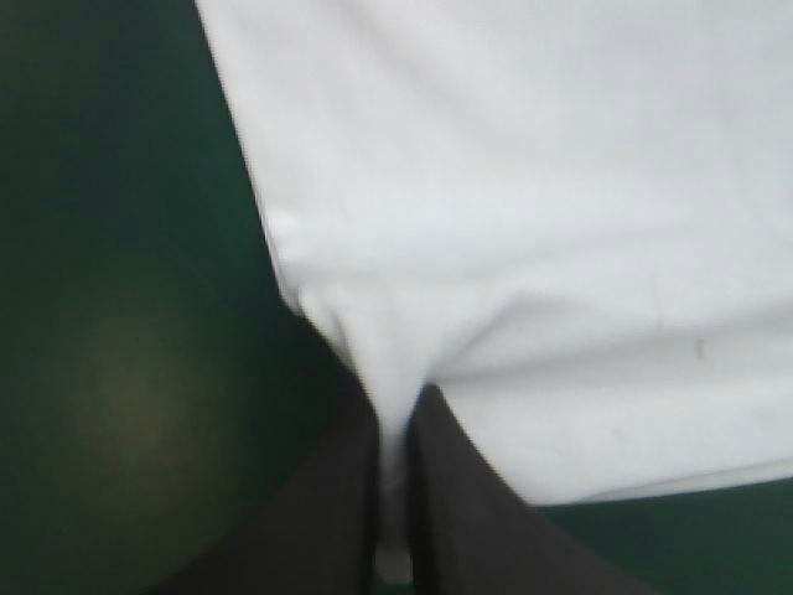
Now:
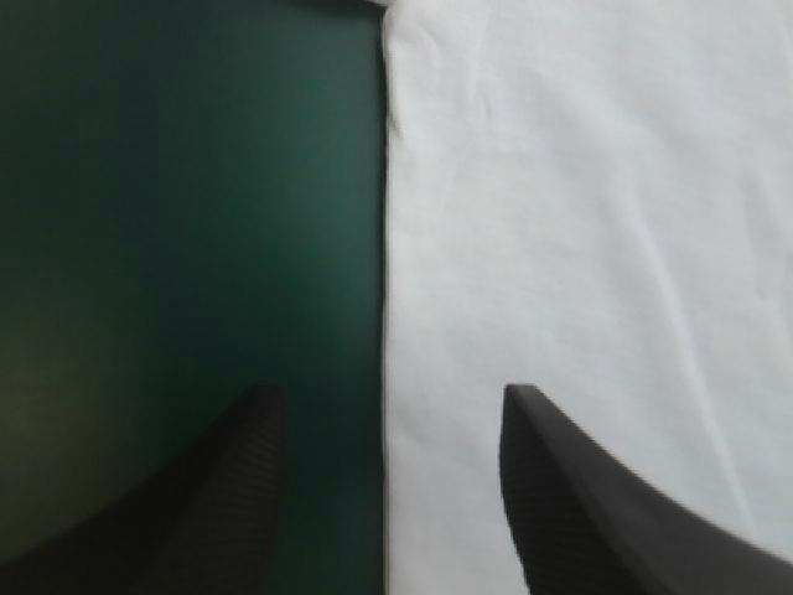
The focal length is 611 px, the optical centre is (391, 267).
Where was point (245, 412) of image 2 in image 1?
on the gripper
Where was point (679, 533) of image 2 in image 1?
on the gripper
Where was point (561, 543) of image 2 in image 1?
on the gripper
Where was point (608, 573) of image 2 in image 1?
on the gripper
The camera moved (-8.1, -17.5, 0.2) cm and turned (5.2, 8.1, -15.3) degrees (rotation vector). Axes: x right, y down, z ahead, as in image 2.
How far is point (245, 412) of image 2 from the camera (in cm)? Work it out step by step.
Match in image 1: it moves with the camera, so can't triangulate
Depth ≈ 10.2 cm
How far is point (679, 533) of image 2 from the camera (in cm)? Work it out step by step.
Match in image 1: it moves with the camera, so can't triangulate
Depth ≈ 7.0 cm
